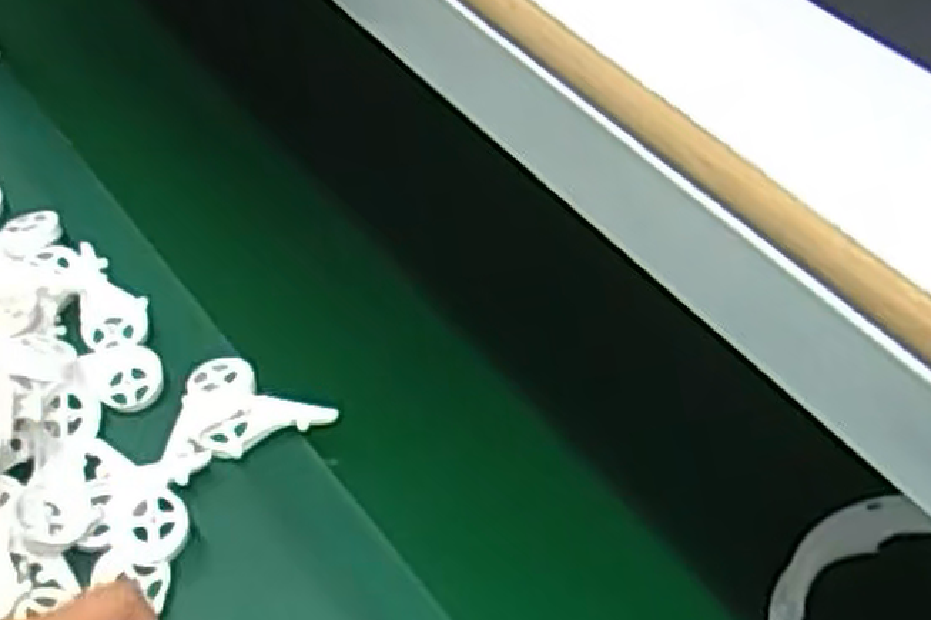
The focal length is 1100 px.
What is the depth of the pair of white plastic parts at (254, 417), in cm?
72.9
